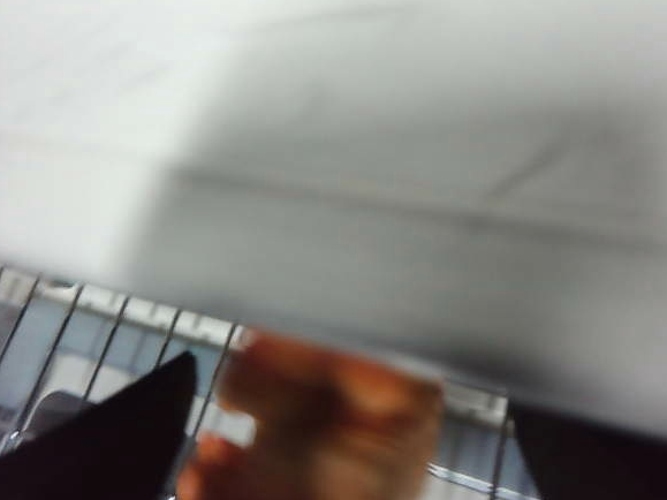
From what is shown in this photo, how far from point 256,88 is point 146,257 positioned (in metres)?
0.04

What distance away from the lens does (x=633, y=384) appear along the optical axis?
7.7cm

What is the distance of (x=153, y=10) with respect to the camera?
119mm

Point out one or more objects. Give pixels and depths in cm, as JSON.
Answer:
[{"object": "blurred bread", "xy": [317, 429], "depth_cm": 10.3}]

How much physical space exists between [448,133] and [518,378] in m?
0.04

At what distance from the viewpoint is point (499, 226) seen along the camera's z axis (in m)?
0.09

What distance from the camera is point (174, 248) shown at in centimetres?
10.5

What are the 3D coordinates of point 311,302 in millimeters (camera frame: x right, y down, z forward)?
(-4, 9, 94)

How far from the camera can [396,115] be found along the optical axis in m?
0.10

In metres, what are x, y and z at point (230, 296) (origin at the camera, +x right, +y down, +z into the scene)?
(-0.019, 0.009, 0.098)

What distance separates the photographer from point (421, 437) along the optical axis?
10.4 cm

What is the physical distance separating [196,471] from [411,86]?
88 mm

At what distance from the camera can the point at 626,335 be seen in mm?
78

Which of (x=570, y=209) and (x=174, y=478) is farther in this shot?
(x=174, y=478)

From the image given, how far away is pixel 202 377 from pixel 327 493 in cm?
17.8

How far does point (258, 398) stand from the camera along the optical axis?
0.353 ft

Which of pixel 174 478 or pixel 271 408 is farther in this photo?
pixel 174 478
